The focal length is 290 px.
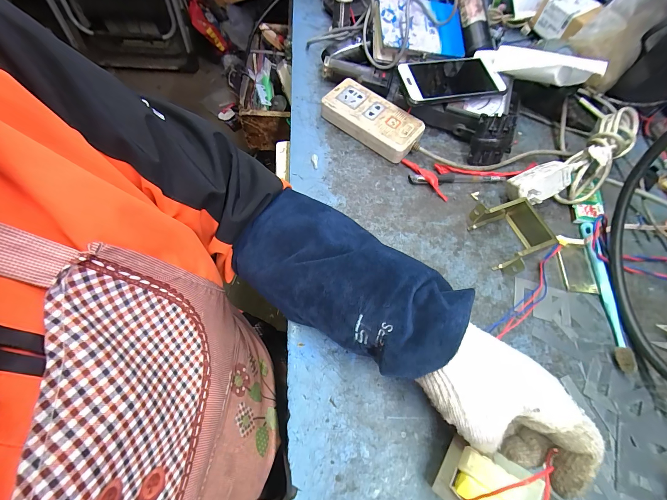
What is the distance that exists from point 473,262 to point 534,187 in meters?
0.125

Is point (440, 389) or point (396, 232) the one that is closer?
point (440, 389)

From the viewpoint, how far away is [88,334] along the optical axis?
0.143 m

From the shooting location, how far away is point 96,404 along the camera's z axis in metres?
0.135

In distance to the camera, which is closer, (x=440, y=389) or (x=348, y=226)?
(x=440, y=389)

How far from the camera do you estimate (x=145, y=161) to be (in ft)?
0.651

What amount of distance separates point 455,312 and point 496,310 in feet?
0.532

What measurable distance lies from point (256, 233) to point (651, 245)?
1.701 ft

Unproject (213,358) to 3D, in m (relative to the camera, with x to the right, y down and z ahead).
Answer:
(-0.092, 0.084, 0.220)

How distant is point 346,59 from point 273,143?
0.242m

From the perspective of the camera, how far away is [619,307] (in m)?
0.338

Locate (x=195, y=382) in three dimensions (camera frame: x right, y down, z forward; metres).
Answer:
(-0.095, 0.091, 0.196)

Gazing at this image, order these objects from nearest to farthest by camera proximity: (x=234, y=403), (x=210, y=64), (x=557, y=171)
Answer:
(x=234, y=403) < (x=557, y=171) < (x=210, y=64)

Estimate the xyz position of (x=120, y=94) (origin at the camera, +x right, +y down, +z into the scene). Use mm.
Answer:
(-139, -101, 187)

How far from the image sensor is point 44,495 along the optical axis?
0.360 feet

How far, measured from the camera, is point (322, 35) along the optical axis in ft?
1.721

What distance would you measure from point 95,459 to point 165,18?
204.6cm

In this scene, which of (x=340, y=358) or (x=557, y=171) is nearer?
(x=340, y=358)

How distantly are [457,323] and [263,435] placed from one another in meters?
0.246

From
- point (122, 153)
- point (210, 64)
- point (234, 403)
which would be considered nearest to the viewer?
point (122, 153)

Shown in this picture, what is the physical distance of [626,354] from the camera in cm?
31.0

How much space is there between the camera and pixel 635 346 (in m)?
0.322

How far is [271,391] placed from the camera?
354mm
